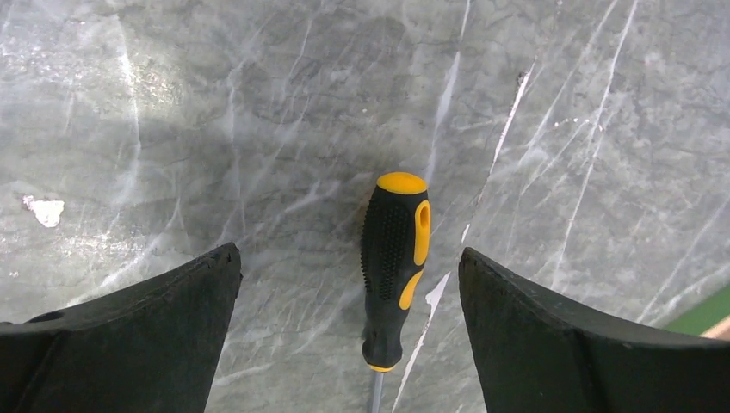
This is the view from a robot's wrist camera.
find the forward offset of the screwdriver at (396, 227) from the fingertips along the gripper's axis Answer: roughly 0.9 cm
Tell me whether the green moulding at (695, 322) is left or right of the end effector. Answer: right
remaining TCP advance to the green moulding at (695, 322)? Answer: roughly 4.4 cm
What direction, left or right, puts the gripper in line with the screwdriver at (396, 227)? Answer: right
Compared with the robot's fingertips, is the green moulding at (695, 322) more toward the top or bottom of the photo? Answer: bottom
